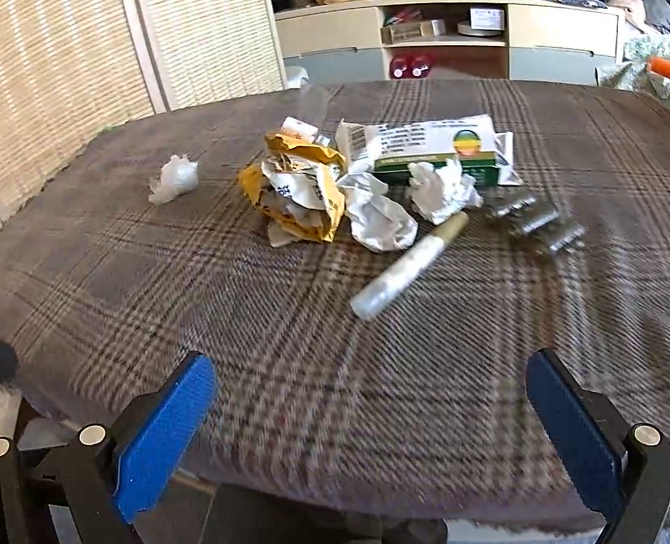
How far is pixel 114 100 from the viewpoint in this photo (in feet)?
2.248

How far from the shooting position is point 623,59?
1.028m

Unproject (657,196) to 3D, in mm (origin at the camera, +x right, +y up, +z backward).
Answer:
(258, 57, -226)

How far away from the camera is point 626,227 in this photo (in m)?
0.210

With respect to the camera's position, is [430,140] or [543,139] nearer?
[430,140]

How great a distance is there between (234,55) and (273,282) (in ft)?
3.029

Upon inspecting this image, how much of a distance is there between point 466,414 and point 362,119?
354 millimetres

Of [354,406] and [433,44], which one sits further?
[433,44]

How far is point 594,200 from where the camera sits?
0.239 metres

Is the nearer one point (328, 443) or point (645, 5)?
point (328, 443)

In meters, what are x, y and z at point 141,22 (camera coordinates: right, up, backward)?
(-0.430, 0.520, -0.627)

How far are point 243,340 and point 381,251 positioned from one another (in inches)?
3.90

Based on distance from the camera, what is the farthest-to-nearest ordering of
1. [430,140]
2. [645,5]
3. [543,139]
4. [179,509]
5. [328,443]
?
[645,5] > [179,509] > [543,139] > [430,140] > [328,443]

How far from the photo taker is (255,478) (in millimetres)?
162

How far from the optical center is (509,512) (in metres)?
0.131

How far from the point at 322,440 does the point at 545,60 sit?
5.056 feet

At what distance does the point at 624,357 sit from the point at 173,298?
0.879ft

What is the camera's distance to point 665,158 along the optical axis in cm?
26.4

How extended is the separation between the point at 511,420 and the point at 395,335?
73 mm

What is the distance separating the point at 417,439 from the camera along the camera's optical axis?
5.92 inches

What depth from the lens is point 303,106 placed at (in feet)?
1.587

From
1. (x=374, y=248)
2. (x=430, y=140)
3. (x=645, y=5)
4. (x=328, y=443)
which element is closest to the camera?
(x=328, y=443)

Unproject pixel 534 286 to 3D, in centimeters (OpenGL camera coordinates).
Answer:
(11.0, -0.9, -19.5)
